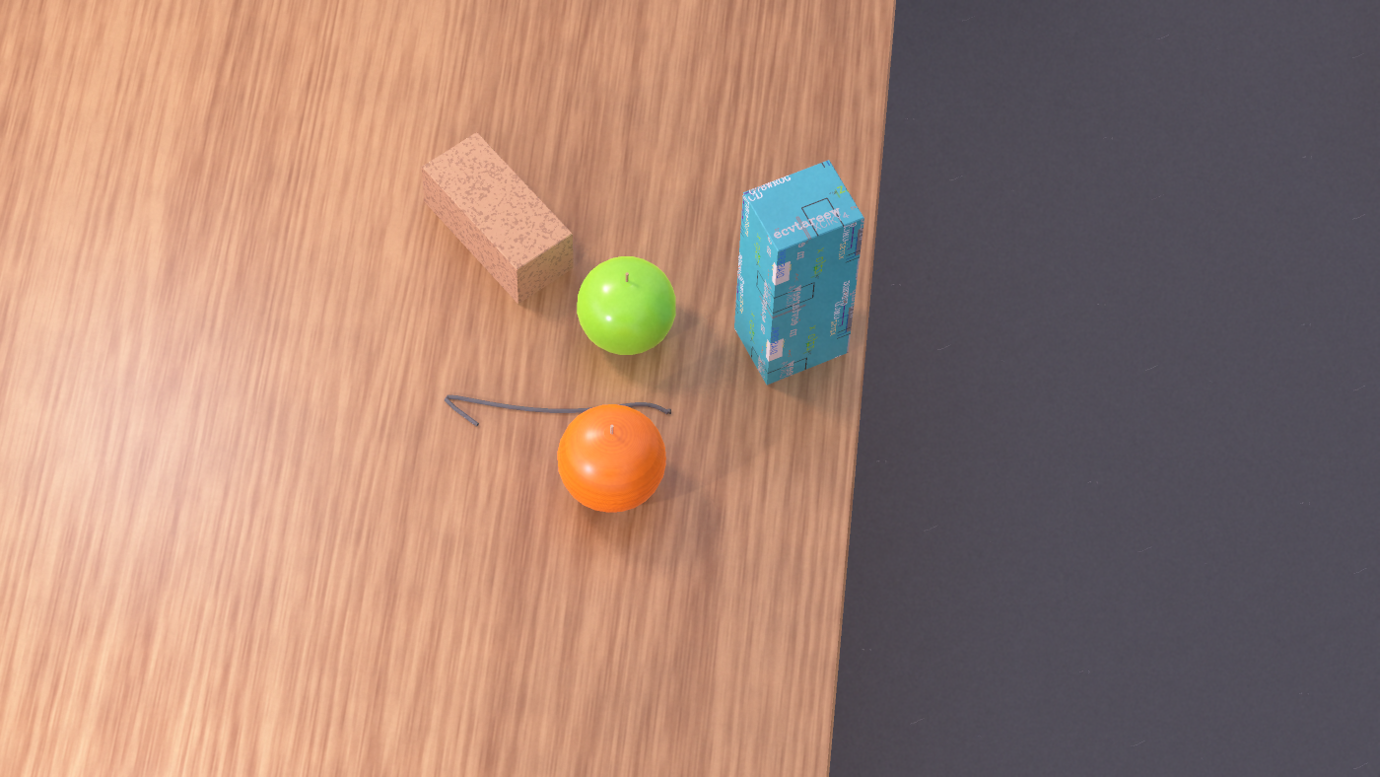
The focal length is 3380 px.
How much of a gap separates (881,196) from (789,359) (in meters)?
0.964

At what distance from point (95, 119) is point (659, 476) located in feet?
1.953

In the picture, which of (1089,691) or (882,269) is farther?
(882,269)

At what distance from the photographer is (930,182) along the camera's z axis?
362.6 centimetres

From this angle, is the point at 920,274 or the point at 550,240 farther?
the point at 920,274

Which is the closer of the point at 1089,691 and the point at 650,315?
the point at 650,315

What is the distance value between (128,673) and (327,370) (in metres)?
0.303

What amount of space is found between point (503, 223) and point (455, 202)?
0.043 m

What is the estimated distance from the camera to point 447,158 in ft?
8.990

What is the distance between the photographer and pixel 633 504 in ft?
8.520

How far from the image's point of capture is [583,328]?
268.7cm

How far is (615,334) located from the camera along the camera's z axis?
2.658 m

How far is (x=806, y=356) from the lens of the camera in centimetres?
268.6

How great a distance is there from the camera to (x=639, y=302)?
8.702 feet

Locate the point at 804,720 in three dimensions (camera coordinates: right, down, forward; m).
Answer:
(0.086, 0.250, 2.544)

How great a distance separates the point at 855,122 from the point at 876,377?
2.299 ft

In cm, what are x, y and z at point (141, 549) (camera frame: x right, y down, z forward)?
(-42.3, 12.4, 260.5)

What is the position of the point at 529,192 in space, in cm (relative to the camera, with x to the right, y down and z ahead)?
(-12.9, -15.8, 272.5)

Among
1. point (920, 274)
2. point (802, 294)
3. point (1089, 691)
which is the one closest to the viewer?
point (802, 294)

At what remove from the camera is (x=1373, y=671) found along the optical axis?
10.941 feet

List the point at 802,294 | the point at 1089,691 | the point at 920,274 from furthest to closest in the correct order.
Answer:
1. the point at 920,274
2. the point at 1089,691
3. the point at 802,294

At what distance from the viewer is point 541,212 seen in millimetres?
2715

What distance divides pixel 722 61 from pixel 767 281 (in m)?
0.339
